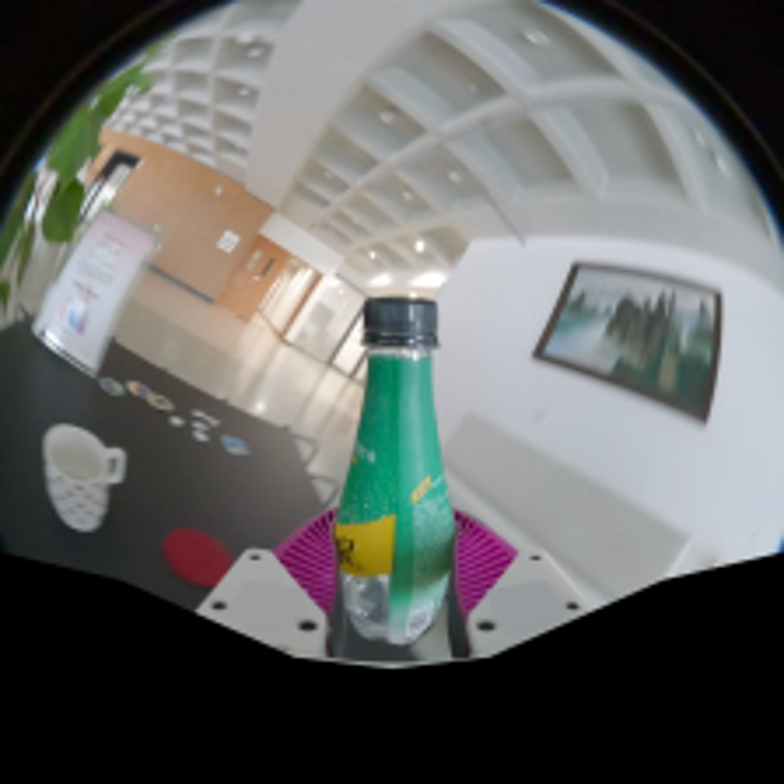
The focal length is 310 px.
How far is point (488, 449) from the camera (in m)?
2.080
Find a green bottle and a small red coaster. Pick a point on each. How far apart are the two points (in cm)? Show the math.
Green bottle: at (397, 519), depth ≈ 10.5 cm
Small red coaster: at (190, 554), depth ≈ 26.0 cm
Gap across the image ≈ 28.0 cm
Depth gap = 26.0 − 10.5 = 15.5 cm
Distance = √(gap across the image² + depth gap²) = √(28.0² + 15.5²) = 32.0 cm
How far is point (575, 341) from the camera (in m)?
2.108
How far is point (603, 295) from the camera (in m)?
2.024
